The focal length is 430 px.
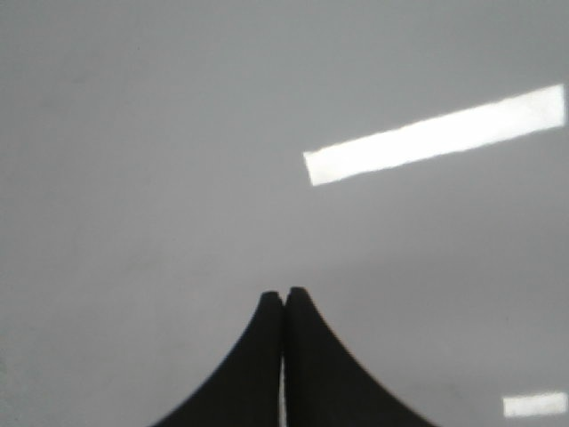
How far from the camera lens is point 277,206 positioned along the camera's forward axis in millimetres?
274

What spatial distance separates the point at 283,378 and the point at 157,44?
12.19 inches

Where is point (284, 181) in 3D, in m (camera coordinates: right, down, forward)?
(-0.002, -0.015, 0.277)

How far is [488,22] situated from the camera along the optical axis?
0.27m

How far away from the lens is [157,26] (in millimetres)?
343

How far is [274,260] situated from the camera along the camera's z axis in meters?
0.27

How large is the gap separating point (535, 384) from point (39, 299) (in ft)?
1.01

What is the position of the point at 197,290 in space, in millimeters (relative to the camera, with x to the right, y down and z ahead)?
(-57, 55, 275)

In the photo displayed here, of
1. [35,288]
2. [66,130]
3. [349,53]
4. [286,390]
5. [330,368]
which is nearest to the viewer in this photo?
[330,368]

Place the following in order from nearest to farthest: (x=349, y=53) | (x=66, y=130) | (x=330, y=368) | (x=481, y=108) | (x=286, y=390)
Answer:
(x=330, y=368) → (x=286, y=390) → (x=481, y=108) → (x=349, y=53) → (x=66, y=130)

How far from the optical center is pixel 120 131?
12.84 inches

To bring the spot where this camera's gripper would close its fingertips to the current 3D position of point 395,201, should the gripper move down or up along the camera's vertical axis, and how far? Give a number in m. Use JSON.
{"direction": "up", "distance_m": 0.033}

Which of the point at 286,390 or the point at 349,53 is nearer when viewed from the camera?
the point at 286,390

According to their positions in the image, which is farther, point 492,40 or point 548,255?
point 492,40

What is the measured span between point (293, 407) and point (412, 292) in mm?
157

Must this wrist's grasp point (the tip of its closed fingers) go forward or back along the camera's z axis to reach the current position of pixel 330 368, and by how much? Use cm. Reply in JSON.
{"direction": "back", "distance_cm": 4.0}

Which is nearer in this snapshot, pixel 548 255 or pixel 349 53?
pixel 548 255

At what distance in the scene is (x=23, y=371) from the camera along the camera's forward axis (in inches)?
11.58

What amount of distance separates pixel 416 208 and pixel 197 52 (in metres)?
0.20

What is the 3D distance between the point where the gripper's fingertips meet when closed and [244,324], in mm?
151

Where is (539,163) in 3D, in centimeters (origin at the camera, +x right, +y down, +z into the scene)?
(13.6, -2.2, 23.8)

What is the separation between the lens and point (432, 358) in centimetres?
22.7

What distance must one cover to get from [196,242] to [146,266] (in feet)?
0.13

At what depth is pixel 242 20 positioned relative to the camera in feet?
1.05

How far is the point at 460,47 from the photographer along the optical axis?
0.27 m

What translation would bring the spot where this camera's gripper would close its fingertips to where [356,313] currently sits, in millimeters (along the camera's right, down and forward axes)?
(38, 29, 126)

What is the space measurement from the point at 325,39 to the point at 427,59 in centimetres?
6.9
